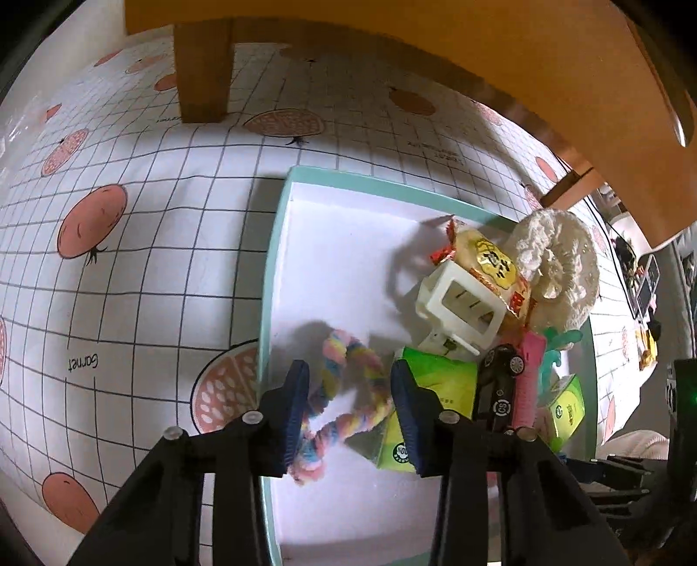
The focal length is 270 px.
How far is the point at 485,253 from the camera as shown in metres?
0.16

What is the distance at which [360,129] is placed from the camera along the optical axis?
0.701ft

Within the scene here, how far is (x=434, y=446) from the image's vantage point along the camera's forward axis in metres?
0.07

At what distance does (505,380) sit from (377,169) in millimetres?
179

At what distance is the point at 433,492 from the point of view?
0.418 ft

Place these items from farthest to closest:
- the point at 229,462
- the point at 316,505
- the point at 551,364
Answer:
the point at 551,364 → the point at 316,505 → the point at 229,462

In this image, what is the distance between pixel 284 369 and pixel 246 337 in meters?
0.03

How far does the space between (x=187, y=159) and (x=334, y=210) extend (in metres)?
0.12

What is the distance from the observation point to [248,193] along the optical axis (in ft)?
0.53

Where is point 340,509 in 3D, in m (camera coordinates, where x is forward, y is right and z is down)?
(0.112, -0.004, 0.114)

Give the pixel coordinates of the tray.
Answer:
(272,278)

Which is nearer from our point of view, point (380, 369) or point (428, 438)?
point (428, 438)

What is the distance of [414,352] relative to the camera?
0.431 ft

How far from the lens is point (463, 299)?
143 millimetres

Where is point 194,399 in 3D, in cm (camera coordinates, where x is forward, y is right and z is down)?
(11.5, -7.8, 5.2)

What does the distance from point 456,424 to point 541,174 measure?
455mm

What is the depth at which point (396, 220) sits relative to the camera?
181 mm

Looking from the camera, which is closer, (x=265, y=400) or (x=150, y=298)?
(x=265, y=400)
